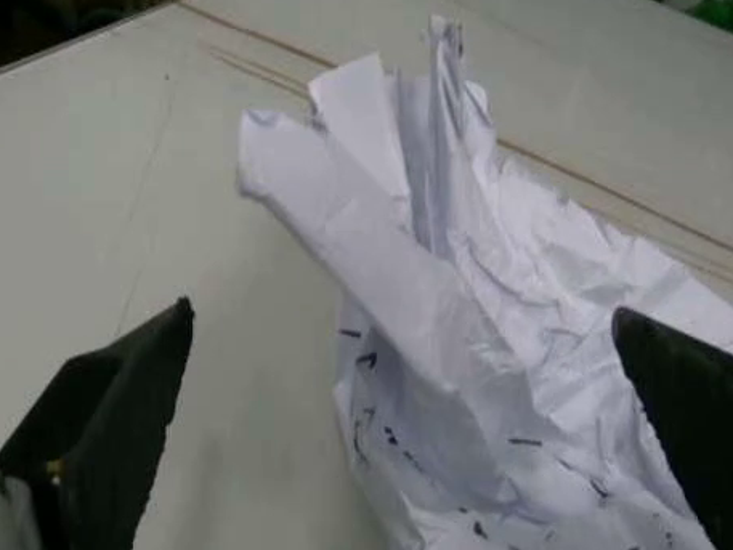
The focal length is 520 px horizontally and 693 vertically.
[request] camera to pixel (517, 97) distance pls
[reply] 0.302 m
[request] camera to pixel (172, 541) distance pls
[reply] 0.112 m
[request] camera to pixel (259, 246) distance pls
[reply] 0.179 m
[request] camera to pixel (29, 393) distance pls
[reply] 0.127 m
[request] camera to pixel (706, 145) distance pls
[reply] 0.317 m
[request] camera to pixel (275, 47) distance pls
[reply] 0.277 m
